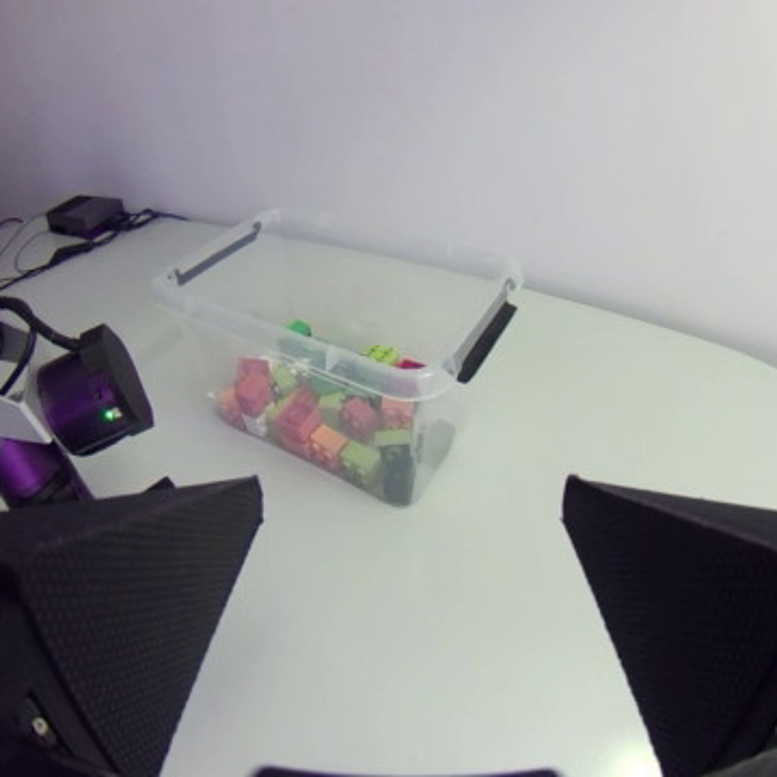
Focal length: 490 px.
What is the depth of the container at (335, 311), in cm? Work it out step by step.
Physical span ≈ 22.9 cm
Edges: (270, 444), (359, 228)
Span in the image = sqrt((359 - 270)^2 + (444 - 228)^2) = 234 px
Depth = focal length * physical span / span in the image = 490 * 22.9 / 234 = 48.0 cm
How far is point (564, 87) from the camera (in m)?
0.528
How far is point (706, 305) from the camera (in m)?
0.611
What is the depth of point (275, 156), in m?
0.774
